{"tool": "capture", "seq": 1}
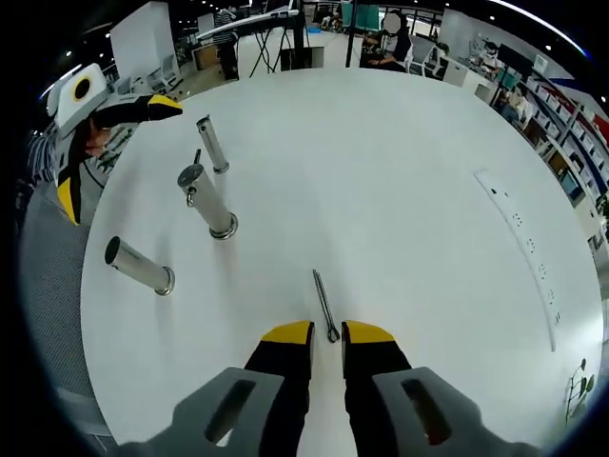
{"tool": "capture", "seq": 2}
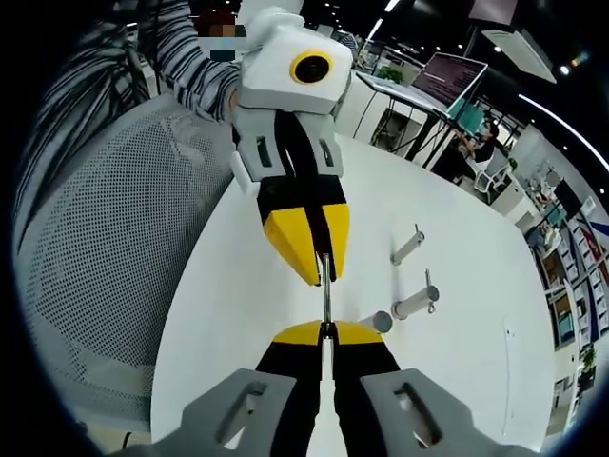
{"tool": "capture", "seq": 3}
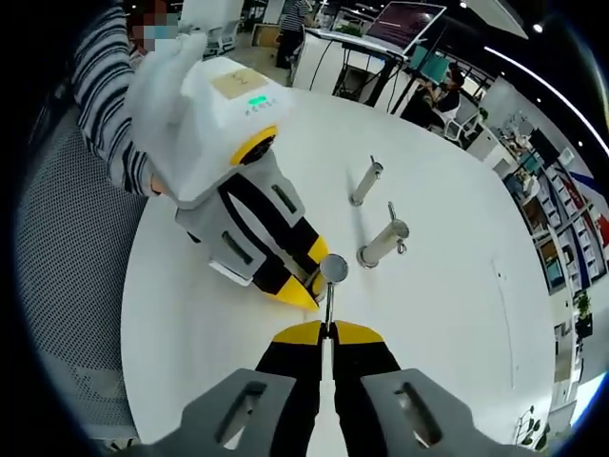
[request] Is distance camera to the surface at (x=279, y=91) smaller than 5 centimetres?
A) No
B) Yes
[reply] A) No
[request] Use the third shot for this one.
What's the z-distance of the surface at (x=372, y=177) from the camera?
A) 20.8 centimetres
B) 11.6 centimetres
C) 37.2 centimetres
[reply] A) 20.8 centimetres
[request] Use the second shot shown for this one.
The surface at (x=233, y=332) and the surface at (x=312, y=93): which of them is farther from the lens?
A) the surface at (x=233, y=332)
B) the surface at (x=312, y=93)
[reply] A) the surface at (x=233, y=332)
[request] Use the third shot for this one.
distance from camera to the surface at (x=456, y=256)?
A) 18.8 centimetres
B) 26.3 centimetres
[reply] B) 26.3 centimetres
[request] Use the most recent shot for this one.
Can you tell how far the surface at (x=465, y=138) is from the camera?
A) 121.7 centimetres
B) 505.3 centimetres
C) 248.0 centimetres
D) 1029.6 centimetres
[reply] C) 248.0 centimetres
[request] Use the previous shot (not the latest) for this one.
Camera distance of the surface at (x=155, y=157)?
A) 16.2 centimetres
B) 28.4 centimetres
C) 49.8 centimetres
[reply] A) 16.2 centimetres
